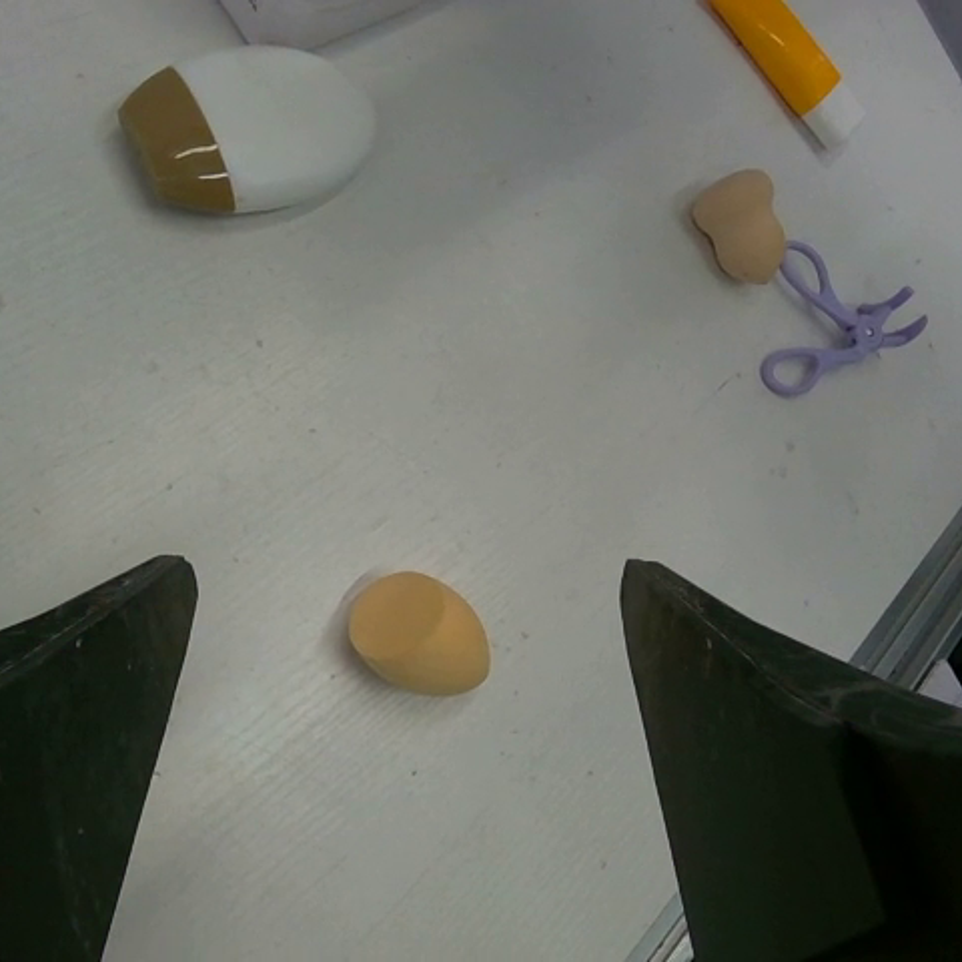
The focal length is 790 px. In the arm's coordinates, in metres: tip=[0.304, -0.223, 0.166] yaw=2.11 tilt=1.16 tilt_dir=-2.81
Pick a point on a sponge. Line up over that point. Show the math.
Sponge: at (417, 634)
Where the gripper would land: (240, 619)
Error right in the image: about 0.053 m
Error up in the image: about -0.005 m
Image right, in the arm's axes = (cos(yaw), sin(yaw)) = (cos(2.11), sin(2.11)) = (-0.513, 0.858)
Image up, in the arm's axes = (-sin(yaw), cos(yaw)) = (-0.858, -0.513)
Move = error right * image right + error up * image up = 0.053 * (-0.513, 0.858) + (-0.005) * (-0.858, -0.513) = (-0.023, 0.048) m
Goal = tip + move = (0.304, -0.223) + (-0.023, 0.048) = (0.281, -0.175) m
Distance to move = sqrt((-0.023)^2 + 0.048^2) = 0.053 m
Lined up to begin with (within 0.02 m)? 0.053 >= 0.02, so no
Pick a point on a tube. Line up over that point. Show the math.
Tube: at (784, 51)
Where the gripper would land: (240, 619)
Error right in the image: about 0.274 m
Error up in the image: about 0.322 m
Image right, in the arm's axes = (cos(yaw), sin(yaw)) = (cos(2.11), sin(2.11)) = (-0.513, 0.858)
Image up, in the arm's axes = (-sin(yaw), cos(yaw)) = (-0.858, -0.513)
Move = error right * image right + error up * image up = 0.274 * (-0.513, 0.858) + 0.322 * (-0.858, -0.513) = (-0.417, 0.070) m
Goal = tip + move = (0.304, -0.223) + (-0.417, 0.070) = (-0.113, -0.153) m
Distance to move = sqrt((-0.417)^2 + 0.070^2) = 0.423 m
Lined up to begin with (within 0.02 m)? 0.423 >= 0.02, so no
